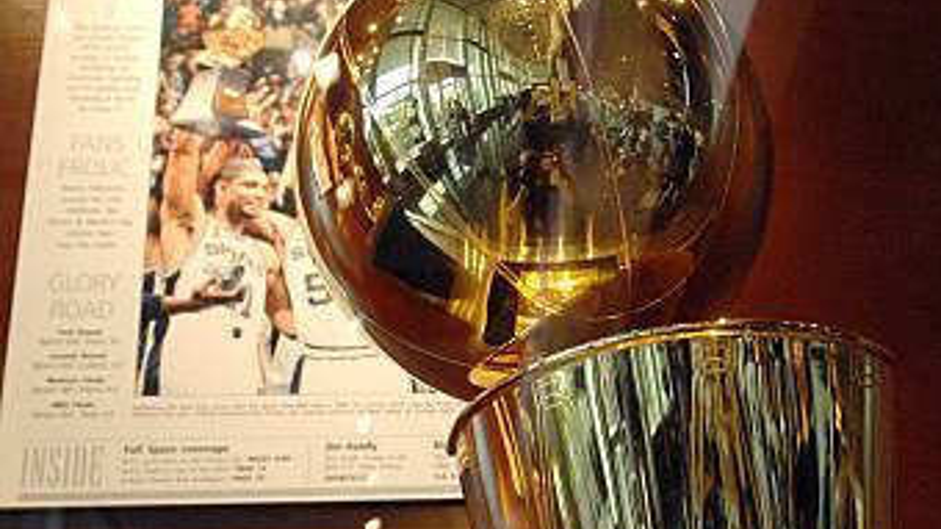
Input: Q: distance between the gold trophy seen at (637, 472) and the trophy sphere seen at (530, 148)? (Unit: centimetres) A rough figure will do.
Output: Approx. 21 cm
